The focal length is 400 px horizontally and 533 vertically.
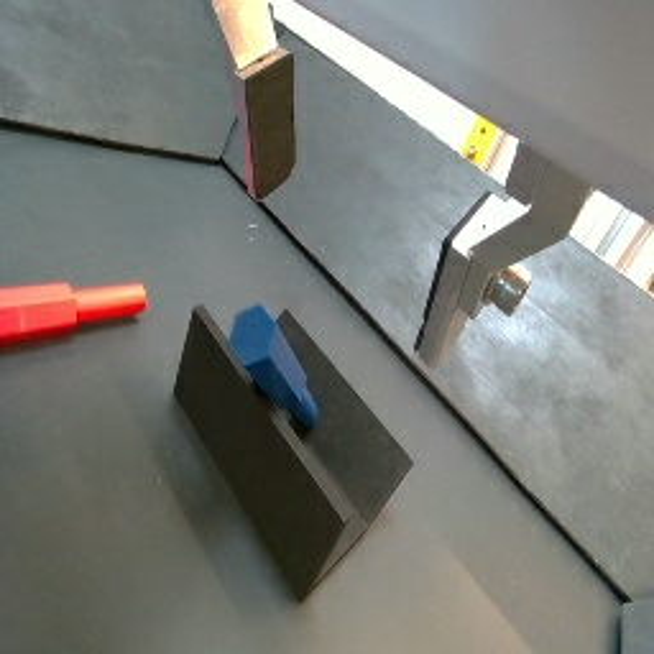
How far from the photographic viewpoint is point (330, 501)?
175 mm

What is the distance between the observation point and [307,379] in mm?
271

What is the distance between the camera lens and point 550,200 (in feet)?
0.274

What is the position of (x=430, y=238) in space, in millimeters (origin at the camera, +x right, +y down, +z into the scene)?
(124, -76, 446)

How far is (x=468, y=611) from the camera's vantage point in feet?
0.774

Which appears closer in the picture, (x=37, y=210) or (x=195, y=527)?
(x=195, y=527)

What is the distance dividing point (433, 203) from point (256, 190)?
35.1cm

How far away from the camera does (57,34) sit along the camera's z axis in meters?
0.383

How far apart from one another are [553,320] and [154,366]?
14.29 inches

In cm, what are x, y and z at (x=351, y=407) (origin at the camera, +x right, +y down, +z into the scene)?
(2.1, 3.7, 25.8)

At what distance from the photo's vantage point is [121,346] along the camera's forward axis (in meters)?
0.249

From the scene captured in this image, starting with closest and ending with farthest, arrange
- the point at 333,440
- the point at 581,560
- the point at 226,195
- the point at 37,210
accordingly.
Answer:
1. the point at 333,440
2. the point at 37,210
3. the point at 581,560
4. the point at 226,195

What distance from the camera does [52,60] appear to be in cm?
37.9

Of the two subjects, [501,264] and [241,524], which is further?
[241,524]

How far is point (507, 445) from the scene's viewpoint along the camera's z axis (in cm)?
35.9

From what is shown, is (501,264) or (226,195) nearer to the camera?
(501,264)

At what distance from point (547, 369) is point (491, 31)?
0.370m

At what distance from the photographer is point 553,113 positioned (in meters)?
0.062

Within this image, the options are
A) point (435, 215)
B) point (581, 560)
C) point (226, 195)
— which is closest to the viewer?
point (581, 560)

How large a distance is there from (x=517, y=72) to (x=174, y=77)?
508 mm

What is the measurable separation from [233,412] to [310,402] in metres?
0.055

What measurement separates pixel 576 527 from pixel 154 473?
0.330 metres

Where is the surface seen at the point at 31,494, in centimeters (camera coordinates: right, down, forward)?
(-12.4, 5.3, 17.1)
